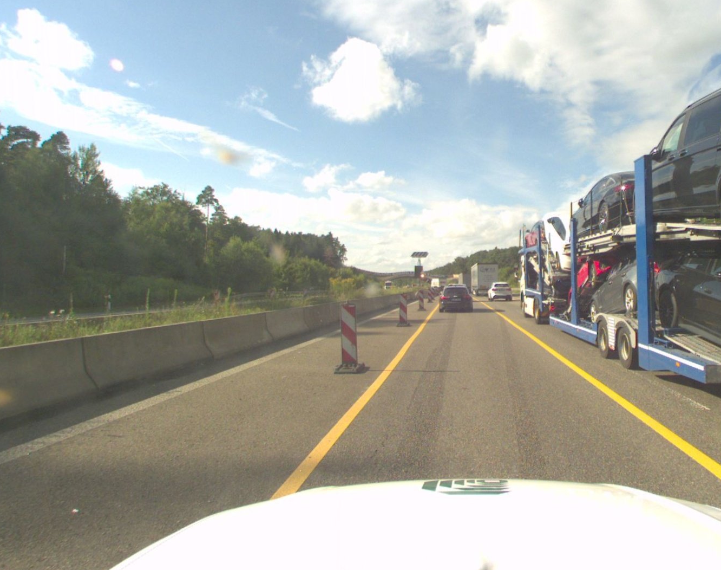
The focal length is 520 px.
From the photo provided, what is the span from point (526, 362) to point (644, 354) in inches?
94.4

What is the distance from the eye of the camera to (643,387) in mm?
6969

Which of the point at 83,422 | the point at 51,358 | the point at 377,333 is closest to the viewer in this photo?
the point at 83,422

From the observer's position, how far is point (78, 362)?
8.43m

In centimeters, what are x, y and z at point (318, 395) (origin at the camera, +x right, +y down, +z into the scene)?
(-50, 151, 751)

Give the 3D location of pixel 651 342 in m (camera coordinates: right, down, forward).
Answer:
(4.47, 0.88, 7.35)

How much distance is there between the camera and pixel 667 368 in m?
6.74

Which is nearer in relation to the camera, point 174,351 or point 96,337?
point 96,337

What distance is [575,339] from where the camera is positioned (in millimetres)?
13278

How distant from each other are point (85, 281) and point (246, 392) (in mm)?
39688

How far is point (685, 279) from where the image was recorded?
6.86 m

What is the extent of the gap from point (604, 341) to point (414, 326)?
31.1 ft

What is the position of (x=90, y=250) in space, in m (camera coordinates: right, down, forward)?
(-26.94, -3.55, 60.72)

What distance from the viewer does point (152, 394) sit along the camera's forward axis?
26.6 ft

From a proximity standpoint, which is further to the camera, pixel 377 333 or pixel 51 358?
pixel 377 333

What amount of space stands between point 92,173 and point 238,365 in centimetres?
6809

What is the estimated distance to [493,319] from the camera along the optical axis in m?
21.4

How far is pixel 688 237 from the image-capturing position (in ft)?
20.9

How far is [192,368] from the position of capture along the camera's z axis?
35.9 ft

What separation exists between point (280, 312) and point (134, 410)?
9402mm

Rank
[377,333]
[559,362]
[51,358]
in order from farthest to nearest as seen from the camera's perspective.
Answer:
[377,333] → [559,362] → [51,358]

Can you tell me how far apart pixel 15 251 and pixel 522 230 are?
31878mm
